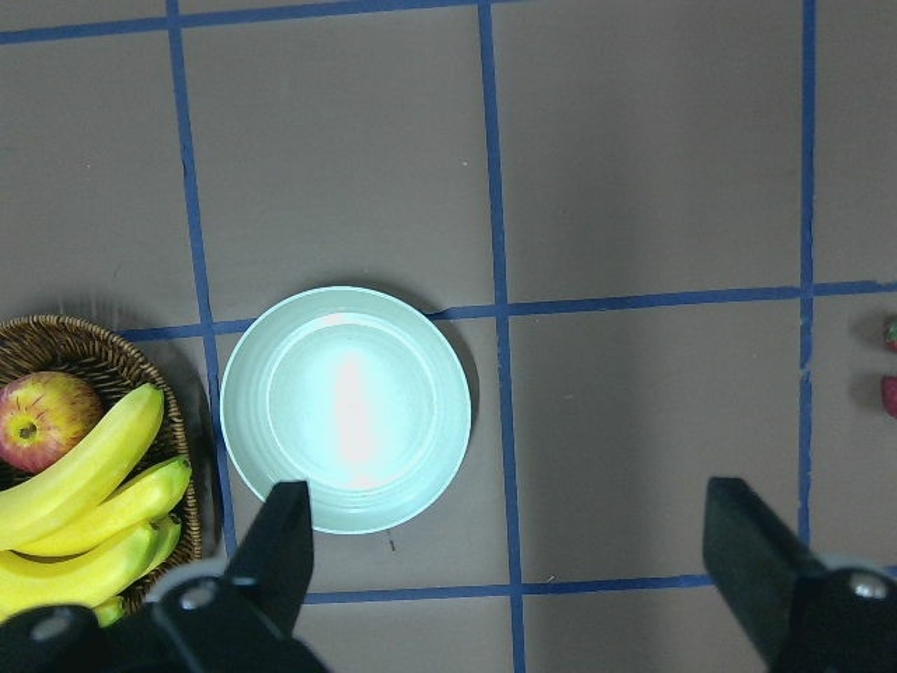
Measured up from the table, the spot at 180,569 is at 1.6 inches.
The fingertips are 14.5 inches off the table.
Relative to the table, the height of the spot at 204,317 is 0.0 inches.
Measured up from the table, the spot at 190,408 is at 0.0 inches.
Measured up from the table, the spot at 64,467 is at 3.3 inches.
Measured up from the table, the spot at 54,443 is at 2.8 inches.
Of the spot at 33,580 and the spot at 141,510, the spot at 33,580 is higher.
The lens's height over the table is 20.5 inches.
